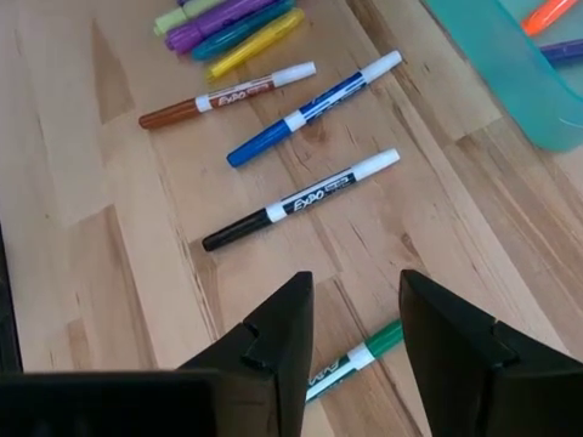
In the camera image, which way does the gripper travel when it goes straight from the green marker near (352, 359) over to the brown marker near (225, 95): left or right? Left.
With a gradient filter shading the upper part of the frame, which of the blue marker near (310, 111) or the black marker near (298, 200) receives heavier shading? The blue marker.
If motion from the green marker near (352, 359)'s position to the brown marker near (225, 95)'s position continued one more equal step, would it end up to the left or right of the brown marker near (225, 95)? Left.
